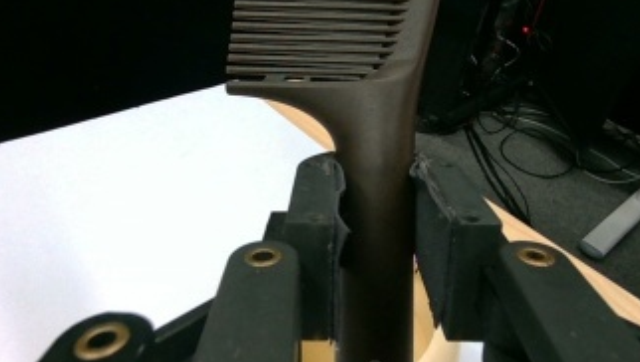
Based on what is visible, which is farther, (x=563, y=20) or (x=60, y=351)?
(x=563, y=20)

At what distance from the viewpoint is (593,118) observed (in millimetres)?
1378

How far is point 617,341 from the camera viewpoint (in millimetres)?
51

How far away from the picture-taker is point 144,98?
48.3 centimetres

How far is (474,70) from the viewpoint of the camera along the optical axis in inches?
63.21

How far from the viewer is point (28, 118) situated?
1.387ft

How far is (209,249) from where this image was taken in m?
0.320

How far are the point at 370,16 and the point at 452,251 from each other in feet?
0.177

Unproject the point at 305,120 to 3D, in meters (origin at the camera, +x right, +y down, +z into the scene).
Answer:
(-0.015, -0.066, 0.465)

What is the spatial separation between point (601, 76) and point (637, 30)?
0.173m

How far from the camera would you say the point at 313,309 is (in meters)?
0.077

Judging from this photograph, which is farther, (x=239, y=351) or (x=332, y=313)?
(x=332, y=313)

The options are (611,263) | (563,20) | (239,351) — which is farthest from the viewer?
(563,20)

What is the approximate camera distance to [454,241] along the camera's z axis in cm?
7.3

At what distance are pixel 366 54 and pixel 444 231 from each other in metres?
0.044

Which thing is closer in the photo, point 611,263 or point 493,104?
point 611,263

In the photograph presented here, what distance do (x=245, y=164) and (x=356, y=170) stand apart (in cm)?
31.3

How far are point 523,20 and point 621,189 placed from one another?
72.8cm

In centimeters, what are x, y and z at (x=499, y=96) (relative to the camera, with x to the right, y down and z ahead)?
(74.2, -34.8, 173.2)

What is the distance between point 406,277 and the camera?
0.098 metres

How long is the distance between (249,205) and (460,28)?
4.308ft

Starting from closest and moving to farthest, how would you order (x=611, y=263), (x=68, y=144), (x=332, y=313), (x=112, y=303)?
(x=332, y=313) → (x=112, y=303) → (x=68, y=144) → (x=611, y=263)

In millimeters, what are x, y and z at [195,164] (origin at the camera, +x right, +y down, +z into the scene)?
(-112, -16, 395)
